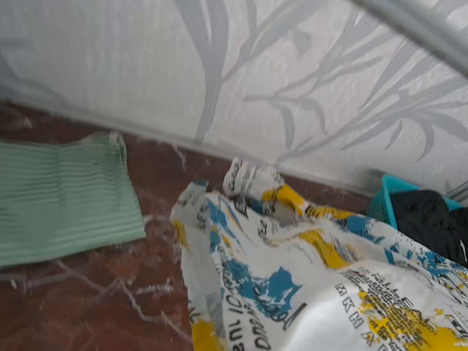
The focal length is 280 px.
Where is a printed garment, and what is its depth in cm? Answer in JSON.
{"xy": [394, 337], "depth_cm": 13.6}
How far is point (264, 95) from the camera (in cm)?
55.8
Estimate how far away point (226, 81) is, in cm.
52.3
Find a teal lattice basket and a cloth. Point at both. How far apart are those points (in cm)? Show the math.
Teal lattice basket: at (380, 209), depth ≈ 70.8 cm
Cloth: at (52, 204), depth ≈ 40.8 cm
Gap across the image ≈ 59.6 cm
Depth gap = 70.8 - 40.8 = 30.0 cm
Total distance = sqrt(gap across the image^2 + depth gap^2) = sqrt(59.6^2 + 30.0^2) = 66.7 cm
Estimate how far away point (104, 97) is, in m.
0.53
